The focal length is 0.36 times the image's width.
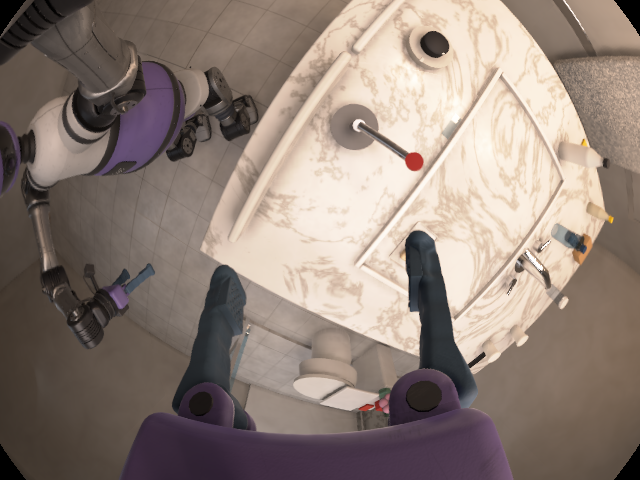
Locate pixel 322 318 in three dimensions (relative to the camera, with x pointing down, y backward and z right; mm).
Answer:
(685, -1917, 22)

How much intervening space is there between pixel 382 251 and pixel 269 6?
1.616 meters

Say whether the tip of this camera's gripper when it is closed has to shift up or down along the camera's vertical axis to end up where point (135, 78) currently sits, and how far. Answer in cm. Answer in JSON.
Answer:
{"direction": "up", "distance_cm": 28.4}

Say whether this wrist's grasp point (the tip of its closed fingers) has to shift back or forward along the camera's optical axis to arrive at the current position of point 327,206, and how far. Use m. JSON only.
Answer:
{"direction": "forward", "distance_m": 0.442}

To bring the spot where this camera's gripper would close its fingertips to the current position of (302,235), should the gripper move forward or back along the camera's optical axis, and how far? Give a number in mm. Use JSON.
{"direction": "forward", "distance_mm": 478}

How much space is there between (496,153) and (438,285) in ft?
2.198

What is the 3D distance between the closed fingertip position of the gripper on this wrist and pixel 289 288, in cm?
58.0

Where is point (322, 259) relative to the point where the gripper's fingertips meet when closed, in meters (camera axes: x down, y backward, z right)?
(0.038, -0.510, 0.007)

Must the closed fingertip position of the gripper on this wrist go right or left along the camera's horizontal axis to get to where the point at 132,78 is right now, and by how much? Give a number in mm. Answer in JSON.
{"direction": "left", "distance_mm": 276}

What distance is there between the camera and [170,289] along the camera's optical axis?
1.844 meters

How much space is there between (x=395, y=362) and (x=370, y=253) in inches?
87.92

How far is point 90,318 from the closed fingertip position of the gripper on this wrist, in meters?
0.476

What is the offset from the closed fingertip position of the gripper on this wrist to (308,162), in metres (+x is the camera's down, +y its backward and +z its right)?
(-0.204, -0.394, -0.028)

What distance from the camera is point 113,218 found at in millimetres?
1527

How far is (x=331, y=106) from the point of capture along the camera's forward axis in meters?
0.469

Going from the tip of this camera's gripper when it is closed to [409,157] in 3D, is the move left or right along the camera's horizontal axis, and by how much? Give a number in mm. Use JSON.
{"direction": "right", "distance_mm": 161}

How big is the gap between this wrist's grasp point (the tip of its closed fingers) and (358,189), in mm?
455

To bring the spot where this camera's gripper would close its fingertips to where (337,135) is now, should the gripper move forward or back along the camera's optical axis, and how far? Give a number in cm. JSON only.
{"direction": "forward", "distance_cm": 34.7}

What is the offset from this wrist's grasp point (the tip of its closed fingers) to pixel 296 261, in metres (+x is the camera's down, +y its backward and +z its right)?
(0.044, -0.514, -0.067)

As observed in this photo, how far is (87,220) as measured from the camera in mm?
1535
